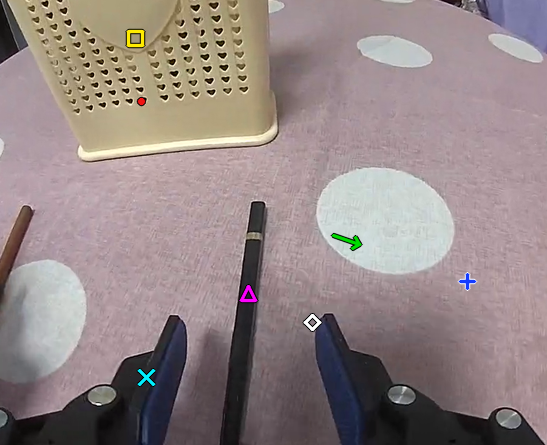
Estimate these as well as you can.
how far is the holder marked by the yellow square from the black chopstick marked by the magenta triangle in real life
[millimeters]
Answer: 135
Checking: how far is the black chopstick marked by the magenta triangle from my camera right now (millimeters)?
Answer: 154
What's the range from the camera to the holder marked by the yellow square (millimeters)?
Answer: 161
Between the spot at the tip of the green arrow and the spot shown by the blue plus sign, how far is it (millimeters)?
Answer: 55
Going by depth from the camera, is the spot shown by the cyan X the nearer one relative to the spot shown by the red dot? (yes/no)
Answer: yes
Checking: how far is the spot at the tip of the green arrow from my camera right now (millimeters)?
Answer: 171
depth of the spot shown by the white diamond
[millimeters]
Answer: 147
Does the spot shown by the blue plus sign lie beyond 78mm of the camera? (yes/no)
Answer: yes
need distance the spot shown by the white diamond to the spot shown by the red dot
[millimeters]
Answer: 149
